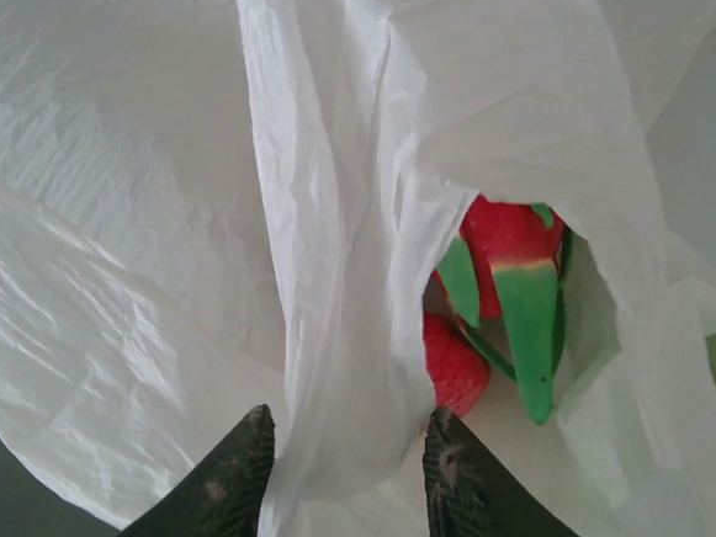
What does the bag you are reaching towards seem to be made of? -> Thin plastic
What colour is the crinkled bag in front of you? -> The bag is white.
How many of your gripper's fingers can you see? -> Two gripper fingers are visible.
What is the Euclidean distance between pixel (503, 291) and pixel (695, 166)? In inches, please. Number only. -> 5.7
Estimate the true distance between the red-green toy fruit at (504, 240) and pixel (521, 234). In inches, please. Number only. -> 0.3
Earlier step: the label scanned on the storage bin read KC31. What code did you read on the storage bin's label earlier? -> The storage bin's label read KC31.
